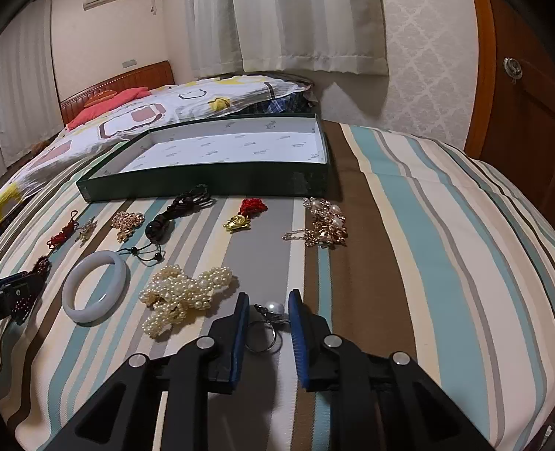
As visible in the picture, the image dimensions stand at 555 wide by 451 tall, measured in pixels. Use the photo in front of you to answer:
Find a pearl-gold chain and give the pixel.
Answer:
(323, 222)

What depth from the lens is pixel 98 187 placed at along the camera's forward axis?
222 mm

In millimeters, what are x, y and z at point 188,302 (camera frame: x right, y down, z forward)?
(-50, 43, 116)

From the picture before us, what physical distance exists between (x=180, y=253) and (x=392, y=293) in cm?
15.5

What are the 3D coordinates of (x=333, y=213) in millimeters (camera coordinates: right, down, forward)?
(44, -10, 174)

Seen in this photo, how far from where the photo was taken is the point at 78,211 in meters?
0.229

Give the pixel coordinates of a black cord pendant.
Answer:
(171, 215)

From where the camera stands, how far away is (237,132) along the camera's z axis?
1.243ft

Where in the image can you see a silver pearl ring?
[266, 323]

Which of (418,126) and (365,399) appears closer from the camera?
(365,399)

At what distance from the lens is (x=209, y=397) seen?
83mm

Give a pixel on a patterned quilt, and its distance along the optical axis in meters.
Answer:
(133, 109), 0.721 meters

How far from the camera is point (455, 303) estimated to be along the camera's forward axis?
114 millimetres

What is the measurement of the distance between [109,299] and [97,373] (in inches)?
2.18

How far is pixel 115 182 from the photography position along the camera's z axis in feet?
0.708

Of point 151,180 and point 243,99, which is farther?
point 243,99

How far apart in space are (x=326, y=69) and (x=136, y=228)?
3.204 feet

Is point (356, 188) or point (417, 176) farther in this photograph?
point (417, 176)

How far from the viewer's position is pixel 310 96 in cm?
94.1

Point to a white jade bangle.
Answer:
[94,286]

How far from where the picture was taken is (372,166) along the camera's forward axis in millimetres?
263

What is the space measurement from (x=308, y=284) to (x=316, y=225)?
5.2cm
